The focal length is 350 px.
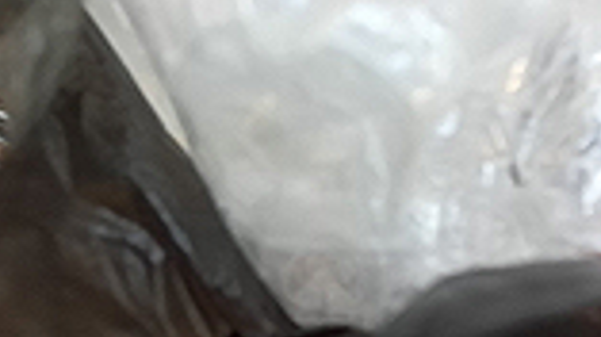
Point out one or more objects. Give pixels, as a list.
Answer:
- trash bag (308, 128)

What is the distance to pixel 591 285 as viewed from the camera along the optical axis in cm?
11.2

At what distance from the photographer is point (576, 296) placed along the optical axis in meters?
0.103

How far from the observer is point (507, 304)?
94mm

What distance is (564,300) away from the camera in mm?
101
